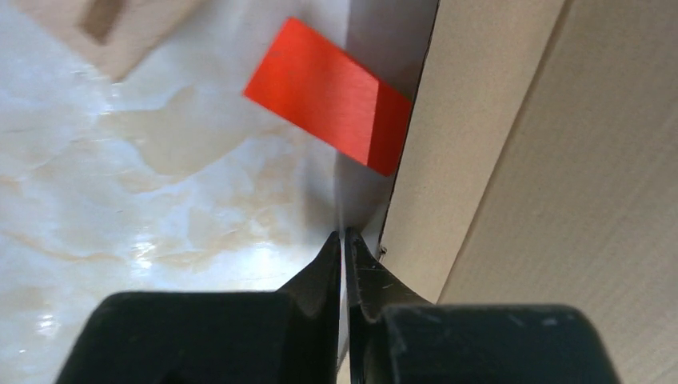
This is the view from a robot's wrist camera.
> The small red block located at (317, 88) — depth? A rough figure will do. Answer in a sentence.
The distance between the lens and the small red block located at (317, 88) is 4 inches.
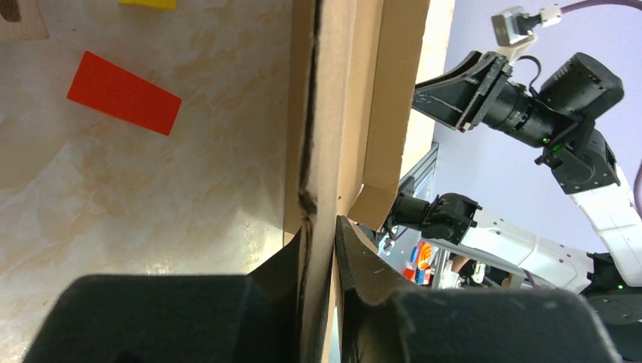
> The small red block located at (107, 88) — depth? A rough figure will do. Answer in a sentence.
The distance between the lens and the small red block located at (107, 88) is 6 inches.
